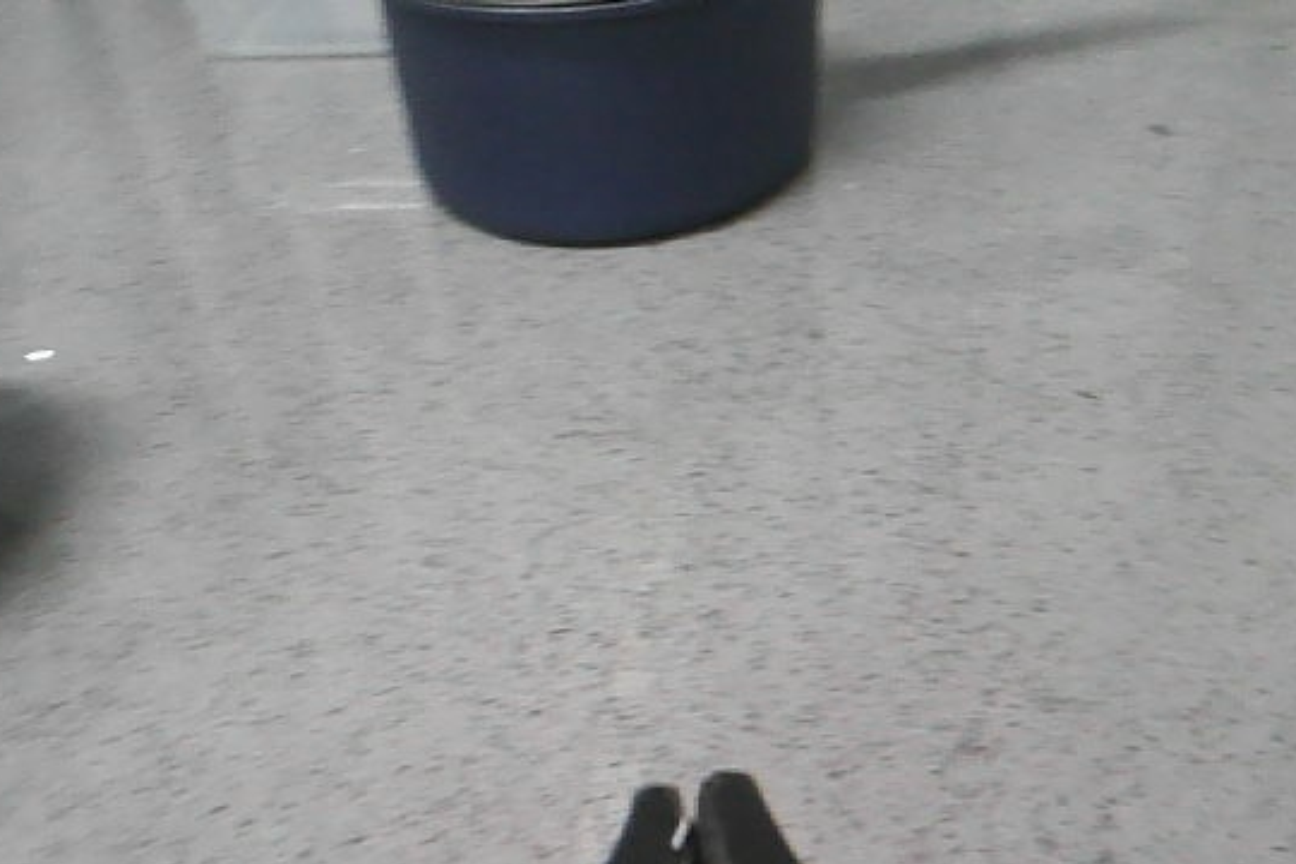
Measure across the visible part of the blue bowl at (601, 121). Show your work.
True size ≈ 14.5 cm
Edge pixels: (411, 122), (812, 122)
Size in pixels = 812 - 411 = 401 px
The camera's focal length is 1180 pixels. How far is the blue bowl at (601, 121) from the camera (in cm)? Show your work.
Depth = focal length × true size / size in pixels = 1180 × 14.5 / 401 = 42.7 cm
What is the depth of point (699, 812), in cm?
10.5
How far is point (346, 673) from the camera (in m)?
0.287
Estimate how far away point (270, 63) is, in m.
0.563
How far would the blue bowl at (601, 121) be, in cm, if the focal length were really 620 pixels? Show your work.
Depth = focal length × true size / size in pixels = 620 × 14.5 / 401 = 22.4 cm
